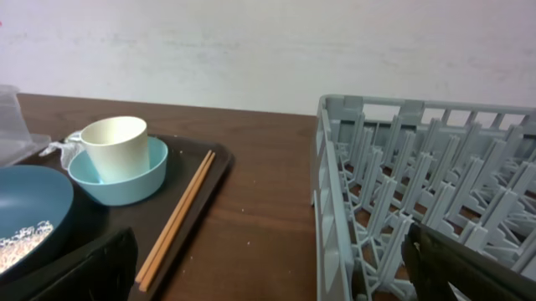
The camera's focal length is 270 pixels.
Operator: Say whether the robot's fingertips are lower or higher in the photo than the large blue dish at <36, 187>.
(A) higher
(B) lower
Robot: (B)
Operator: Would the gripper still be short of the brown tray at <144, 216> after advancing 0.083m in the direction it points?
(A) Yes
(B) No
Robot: (A)
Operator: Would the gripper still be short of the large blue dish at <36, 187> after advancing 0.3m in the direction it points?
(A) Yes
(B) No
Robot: (B)
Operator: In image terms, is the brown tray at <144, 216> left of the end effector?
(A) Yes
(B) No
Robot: (A)
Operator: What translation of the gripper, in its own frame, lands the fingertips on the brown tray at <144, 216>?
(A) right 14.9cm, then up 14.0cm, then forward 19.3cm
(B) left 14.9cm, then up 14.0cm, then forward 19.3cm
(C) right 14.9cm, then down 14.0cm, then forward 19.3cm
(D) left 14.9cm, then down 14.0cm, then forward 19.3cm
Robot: (D)
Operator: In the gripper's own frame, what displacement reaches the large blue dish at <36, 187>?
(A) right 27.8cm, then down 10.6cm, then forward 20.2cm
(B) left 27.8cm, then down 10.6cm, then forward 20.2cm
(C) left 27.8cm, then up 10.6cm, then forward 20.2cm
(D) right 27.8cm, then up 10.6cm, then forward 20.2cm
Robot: (B)
